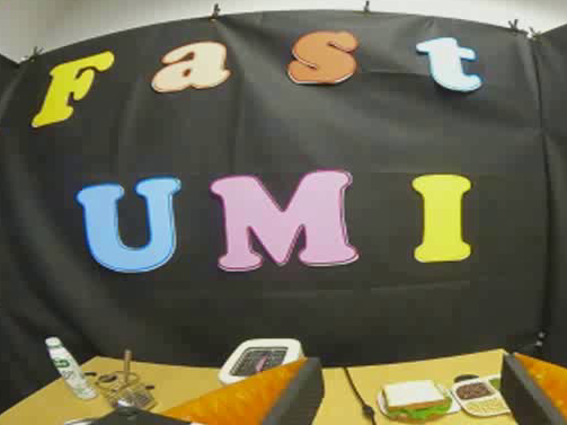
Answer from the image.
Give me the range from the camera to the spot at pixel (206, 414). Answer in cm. About 9.1 centimeters.
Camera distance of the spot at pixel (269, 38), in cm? Depth: 105.6 centimeters.
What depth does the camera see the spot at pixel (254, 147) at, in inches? Maybe 40.9 inches.
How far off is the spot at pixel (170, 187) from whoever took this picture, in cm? Close to 105.4 centimeters.
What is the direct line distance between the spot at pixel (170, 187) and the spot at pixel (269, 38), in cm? ~65.2 centimeters
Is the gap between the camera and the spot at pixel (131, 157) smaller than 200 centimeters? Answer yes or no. Yes
